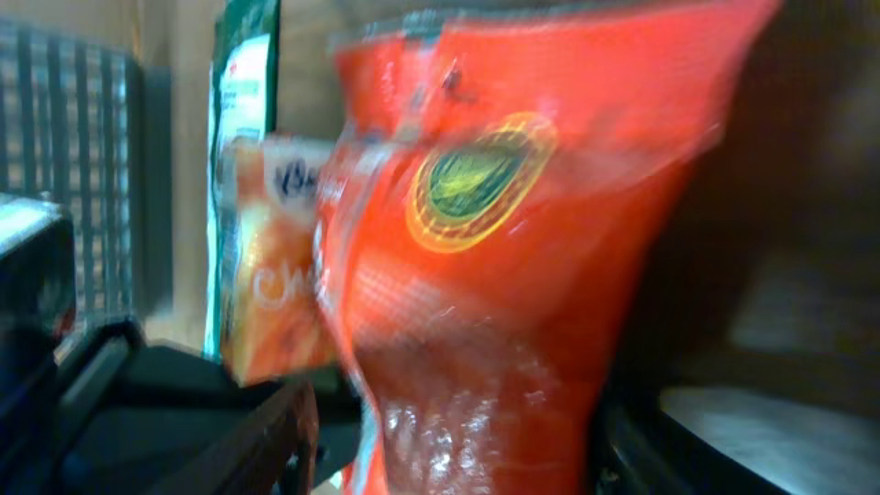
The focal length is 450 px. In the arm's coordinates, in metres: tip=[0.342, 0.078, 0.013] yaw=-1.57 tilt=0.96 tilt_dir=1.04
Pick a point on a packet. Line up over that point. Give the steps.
Packet: pixel (536, 118)
Where the gripper would land: (434, 409)
Error right in the picture ≈ 0.020 m
Error up in the picture ≈ 0.059 m
Picture right, in the arm's axes = (cos(yaw), sin(yaw)) = (cos(-1.57), sin(-1.57)) = (0.001, -1.000)
Picture up, in the arm's axes = (-sin(yaw), cos(yaw)) = (1.000, 0.001)
Move = error right × picture right + error up × picture up = 0.020 × (0.001, -1.000) + 0.059 × (1.000, 0.001) = (0.059, -0.020) m
New position = tip + move = (0.342, 0.078) + (0.059, -0.020) = (0.401, 0.058) m
Length of the move = √(0.059² + (-0.020)²) = 0.062 m
Lined up to begin with (within 0.02 m)? 0.062 ≥ 0.02, so no
